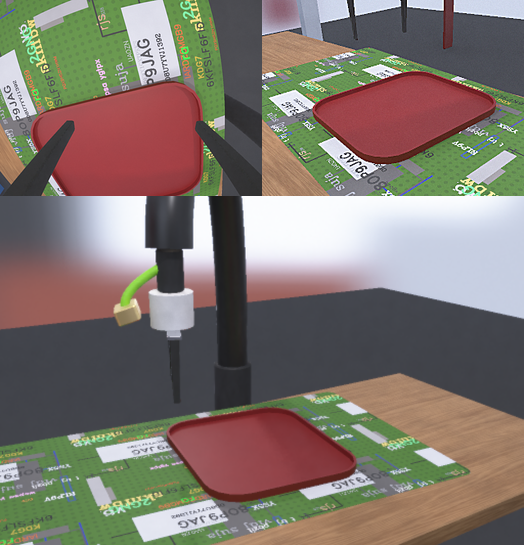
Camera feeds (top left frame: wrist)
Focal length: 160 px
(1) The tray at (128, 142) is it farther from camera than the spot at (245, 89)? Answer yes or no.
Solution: No
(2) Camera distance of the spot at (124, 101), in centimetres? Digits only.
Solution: 23.9
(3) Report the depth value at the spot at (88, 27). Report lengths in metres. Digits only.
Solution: 0.207
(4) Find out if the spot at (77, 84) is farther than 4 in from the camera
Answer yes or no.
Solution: Yes
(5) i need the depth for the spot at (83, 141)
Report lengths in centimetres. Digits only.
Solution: 25.8
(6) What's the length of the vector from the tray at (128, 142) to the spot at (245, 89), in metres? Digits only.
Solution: 1.234
